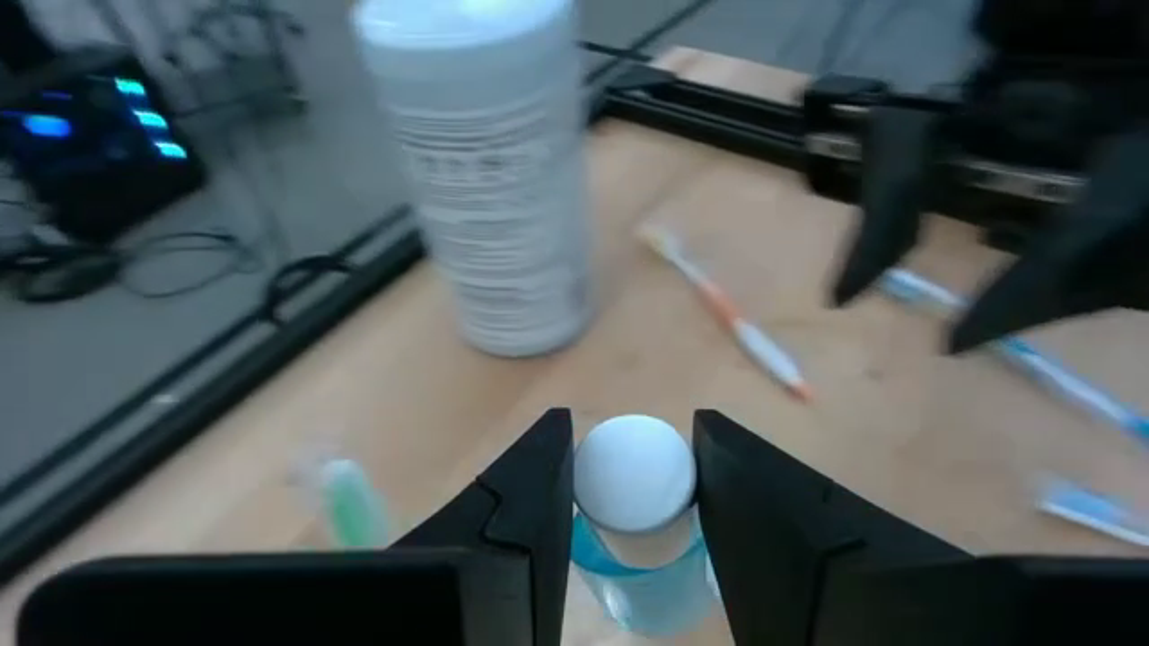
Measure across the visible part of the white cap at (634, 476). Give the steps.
Physical size: about 2.1 cm
Edges: (634, 415), (634, 532)
Size in the image = 532 - 415 = 117 px
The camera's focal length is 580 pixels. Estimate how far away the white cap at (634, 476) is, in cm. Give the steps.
Depth = focal length * physical size / size in the image = 580 * 2.1 / 117 = 10.4 cm
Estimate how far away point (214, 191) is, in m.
2.15
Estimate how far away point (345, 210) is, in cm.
199.7
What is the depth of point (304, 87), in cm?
266.8
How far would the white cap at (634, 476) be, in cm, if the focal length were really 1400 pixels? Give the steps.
Depth = focal length * physical size / size in the image = 1400 * 2.1 / 117 = 25.1 cm
